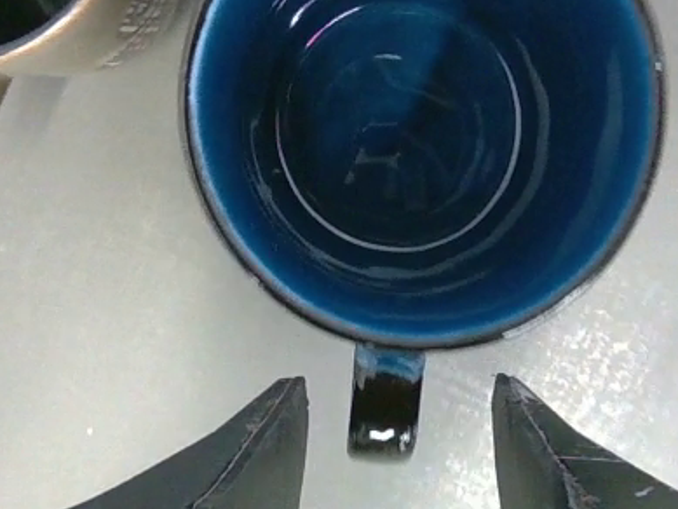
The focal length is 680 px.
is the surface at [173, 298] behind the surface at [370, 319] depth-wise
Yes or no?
yes
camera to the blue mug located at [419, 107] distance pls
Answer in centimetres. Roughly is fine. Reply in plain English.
Its depth is about 18 centimetres.
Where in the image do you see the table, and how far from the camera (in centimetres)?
[35, 342], 22 centimetres
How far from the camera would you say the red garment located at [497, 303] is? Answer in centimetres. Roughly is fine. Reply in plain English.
There isn't a red garment in this view.
